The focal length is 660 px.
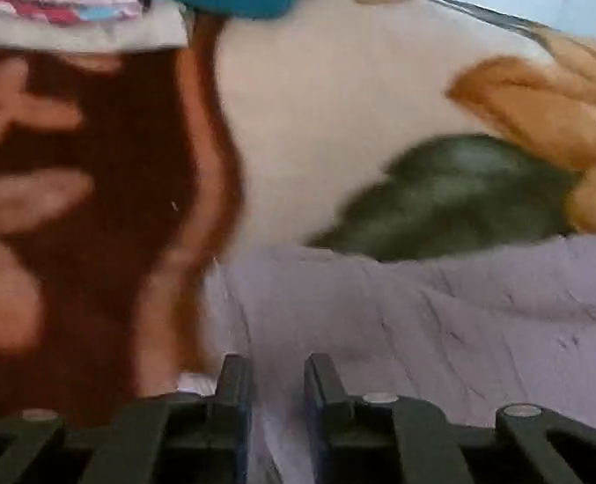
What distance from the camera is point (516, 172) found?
425 millimetres

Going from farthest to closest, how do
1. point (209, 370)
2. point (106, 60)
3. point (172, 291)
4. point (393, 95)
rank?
1. point (393, 95)
2. point (106, 60)
3. point (172, 291)
4. point (209, 370)

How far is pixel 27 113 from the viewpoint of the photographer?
36.1cm

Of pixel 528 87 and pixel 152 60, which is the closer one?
pixel 152 60

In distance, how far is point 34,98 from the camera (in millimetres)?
373

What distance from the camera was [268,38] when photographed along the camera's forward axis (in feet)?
1.51

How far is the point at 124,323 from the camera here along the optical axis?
24.6 centimetres

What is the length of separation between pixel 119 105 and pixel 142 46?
0.06 meters

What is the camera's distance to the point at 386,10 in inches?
21.18

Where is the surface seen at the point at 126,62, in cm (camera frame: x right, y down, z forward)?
(-11.5, -12.0, 41.6)

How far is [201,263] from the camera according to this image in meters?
0.30

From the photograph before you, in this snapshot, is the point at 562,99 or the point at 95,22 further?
the point at 562,99

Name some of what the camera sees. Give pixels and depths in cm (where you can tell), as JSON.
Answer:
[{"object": "blanket", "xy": [352, 92], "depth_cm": 44.4}, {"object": "garment", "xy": [511, 339]}]

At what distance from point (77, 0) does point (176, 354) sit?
0.29 metres

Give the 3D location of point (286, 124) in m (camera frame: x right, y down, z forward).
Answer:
(-0.007, -0.074, 0.408)

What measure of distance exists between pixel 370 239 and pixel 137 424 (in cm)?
25.9

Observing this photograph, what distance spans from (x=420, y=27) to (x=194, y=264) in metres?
0.33

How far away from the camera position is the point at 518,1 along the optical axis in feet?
2.35
